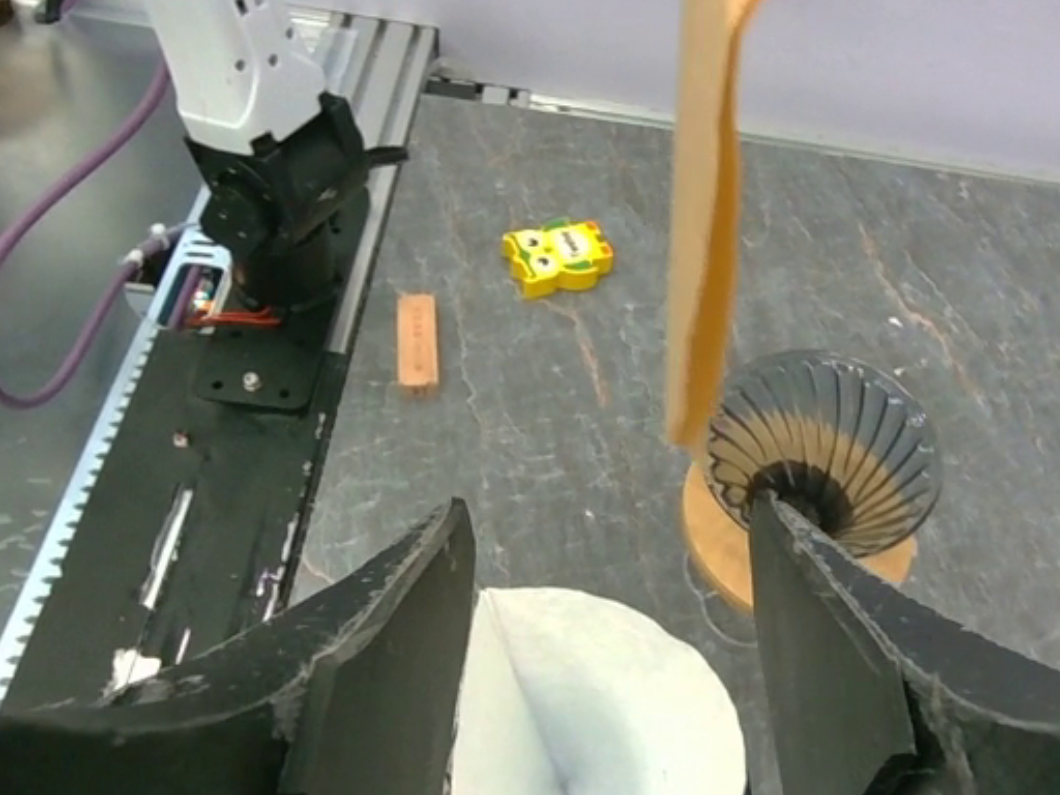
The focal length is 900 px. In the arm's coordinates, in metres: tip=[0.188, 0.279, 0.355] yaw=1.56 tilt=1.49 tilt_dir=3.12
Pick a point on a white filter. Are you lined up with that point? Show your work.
White filter: pixel (617, 750)
Going straight down, the gripper lands at: (532, 754)
Error right in the picture ≈ 0.028 m
Error up in the picture ≈ 0.003 m
Picture right, in the arm's axes = (cos(yaw), sin(yaw)) = (cos(1.56), sin(1.56)) = (0.011, 1.000)
Picture up, in the arm's axes = (-sin(yaw), cos(yaw)) = (-1.000, 0.011)
Move = error right × picture right + error up × picture up = 0.028 × (0.011, 1.000) + 0.003 × (-1.000, 0.011) = (-0.003, 0.028) m
Goal = tip + move = (0.188, 0.279) + (-0.003, 0.028) = (0.185, 0.307) m
Distance to move = √((-0.003)² + 0.028²) = 0.028 m
Lined up (within 0.02 m)? 0.028 ≥ 0.02, so no
